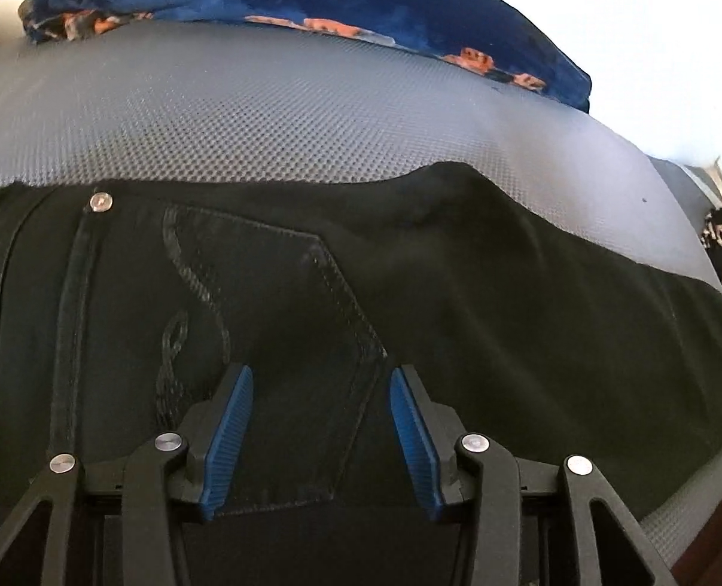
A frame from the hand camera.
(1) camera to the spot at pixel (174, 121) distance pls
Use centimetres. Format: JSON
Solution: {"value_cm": 22.1}
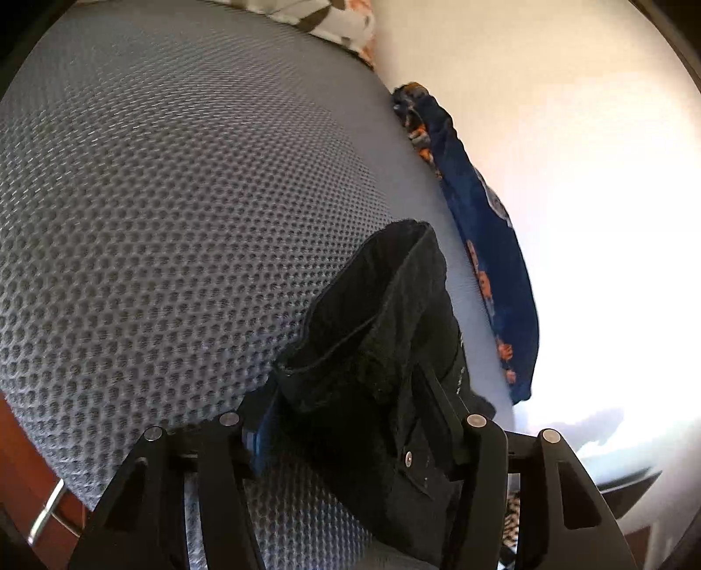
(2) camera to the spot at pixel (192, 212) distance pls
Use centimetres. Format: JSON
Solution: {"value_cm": 10.2}
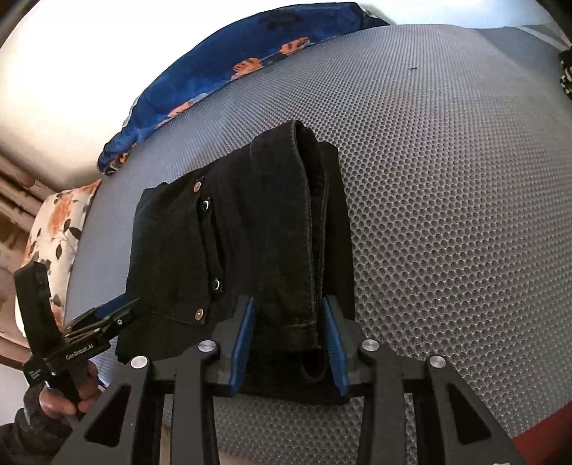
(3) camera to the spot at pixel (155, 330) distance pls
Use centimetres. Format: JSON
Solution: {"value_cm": 18.3}
